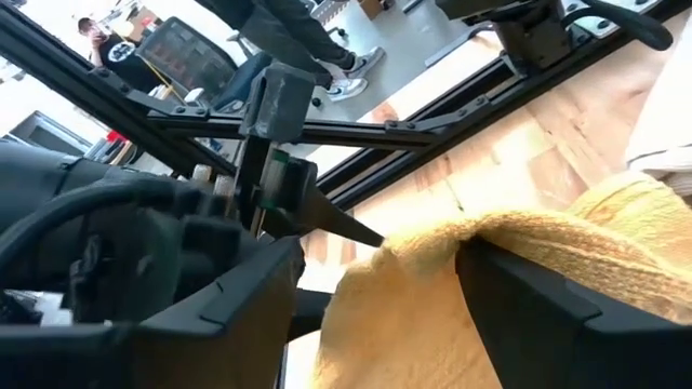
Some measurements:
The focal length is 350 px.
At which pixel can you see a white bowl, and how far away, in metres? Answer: Not in this picture
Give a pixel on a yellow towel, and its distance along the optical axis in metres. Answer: (434, 243), 0.095 m
